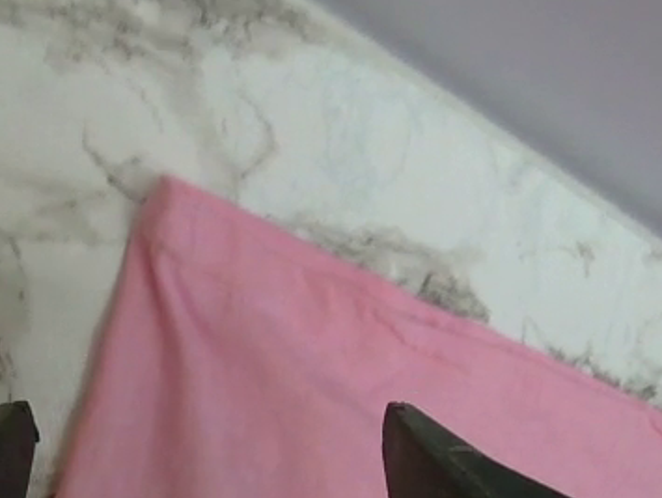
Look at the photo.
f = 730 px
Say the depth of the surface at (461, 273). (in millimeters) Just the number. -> 318
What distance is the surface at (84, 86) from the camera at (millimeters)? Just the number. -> 233
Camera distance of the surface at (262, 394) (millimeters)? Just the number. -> 264
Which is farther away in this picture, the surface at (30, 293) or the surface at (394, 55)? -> surface at (394, 55)
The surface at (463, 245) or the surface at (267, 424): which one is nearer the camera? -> surface at (267, 424)
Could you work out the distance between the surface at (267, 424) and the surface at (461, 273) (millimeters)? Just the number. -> 108
